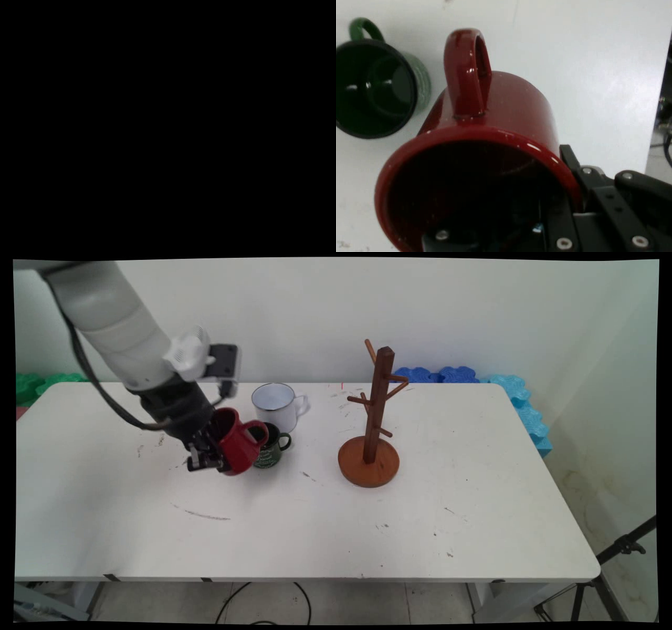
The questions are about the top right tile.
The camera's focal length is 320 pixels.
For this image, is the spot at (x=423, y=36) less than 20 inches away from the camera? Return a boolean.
True

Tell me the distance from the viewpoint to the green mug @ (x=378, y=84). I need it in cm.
35.1

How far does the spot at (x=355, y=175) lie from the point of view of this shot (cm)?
39.5

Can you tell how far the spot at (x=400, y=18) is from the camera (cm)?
35.7

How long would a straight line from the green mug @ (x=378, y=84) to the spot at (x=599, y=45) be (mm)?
247

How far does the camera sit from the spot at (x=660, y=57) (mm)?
354

